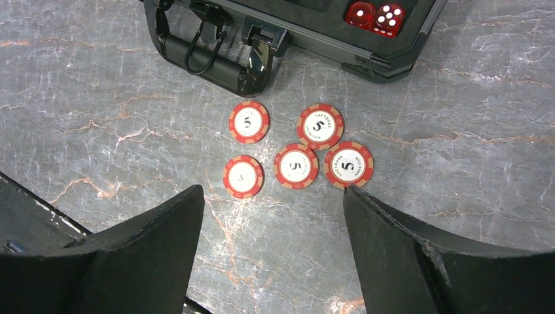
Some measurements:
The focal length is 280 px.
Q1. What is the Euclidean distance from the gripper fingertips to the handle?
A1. 5.0 in

